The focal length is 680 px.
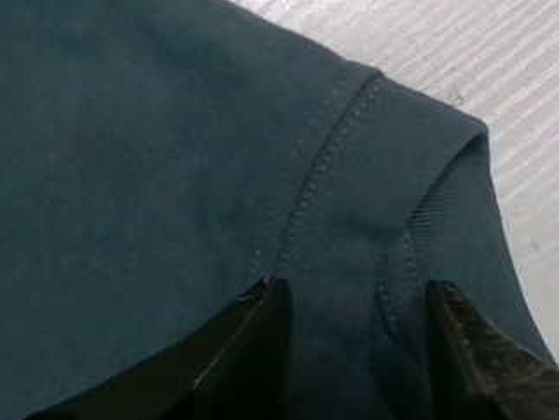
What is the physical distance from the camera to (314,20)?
15.2 centimetres

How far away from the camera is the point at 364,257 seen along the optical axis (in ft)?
0.488

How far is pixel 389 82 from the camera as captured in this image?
0.479ft

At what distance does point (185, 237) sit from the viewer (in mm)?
155

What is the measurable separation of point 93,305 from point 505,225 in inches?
3.72

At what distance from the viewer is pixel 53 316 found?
0.156m

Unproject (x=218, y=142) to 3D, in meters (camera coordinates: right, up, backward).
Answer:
(-0.013, 0.015, -0.151)

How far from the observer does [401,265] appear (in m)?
0.150

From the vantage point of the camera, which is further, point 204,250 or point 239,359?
point 204,250

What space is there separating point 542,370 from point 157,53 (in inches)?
4.04

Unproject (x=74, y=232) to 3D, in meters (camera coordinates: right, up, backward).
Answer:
(-0.044, -0.005, -0.156)

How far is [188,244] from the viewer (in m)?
0.155

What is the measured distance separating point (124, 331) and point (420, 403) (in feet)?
0.223

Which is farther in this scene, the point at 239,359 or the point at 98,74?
the point at 98,74

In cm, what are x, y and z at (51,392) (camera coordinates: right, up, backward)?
(-4.9, -4.0, -15.5)

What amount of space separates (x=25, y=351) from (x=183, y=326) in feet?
0.112

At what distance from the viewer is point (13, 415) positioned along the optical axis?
0.156 m

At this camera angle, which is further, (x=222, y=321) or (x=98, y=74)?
(x=98, y=74)

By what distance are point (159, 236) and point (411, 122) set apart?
0.061m

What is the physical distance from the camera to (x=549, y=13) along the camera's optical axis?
149 mm

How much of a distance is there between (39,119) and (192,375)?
3.26 inches
